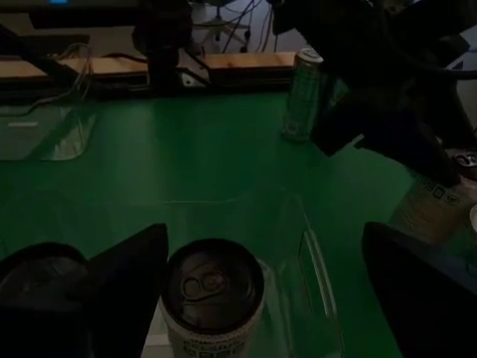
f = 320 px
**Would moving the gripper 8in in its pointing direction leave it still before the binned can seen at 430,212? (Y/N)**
N.

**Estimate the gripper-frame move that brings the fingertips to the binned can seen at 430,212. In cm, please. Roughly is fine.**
Right 17cm, down 7cm, forward 15cm.

